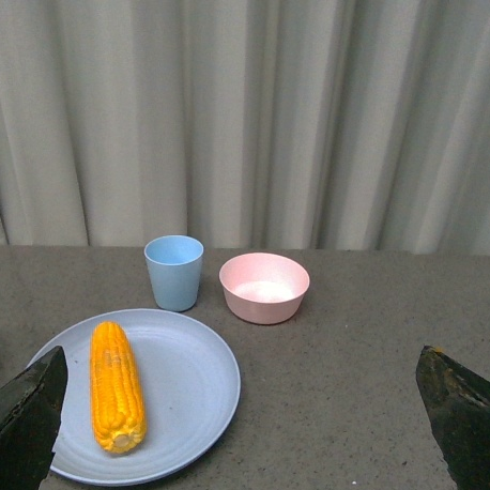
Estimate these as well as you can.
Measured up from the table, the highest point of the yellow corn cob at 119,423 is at 0.05 m.
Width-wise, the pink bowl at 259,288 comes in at 0.11 m.
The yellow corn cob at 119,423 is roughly 0.05 m across.
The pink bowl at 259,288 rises 0.04 m from the table.
